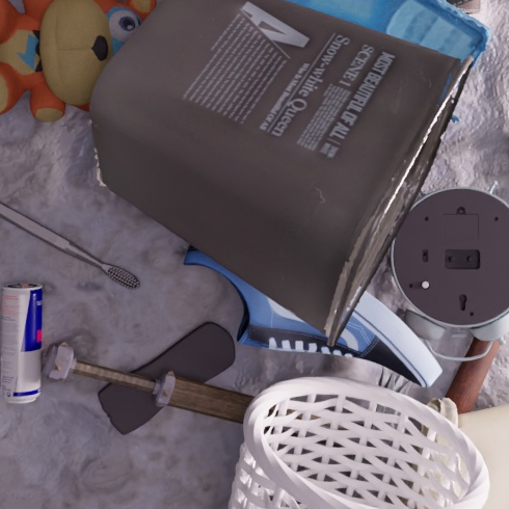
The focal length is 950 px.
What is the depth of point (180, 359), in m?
0.819
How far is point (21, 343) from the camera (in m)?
0.766
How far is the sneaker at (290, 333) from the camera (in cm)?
81.5
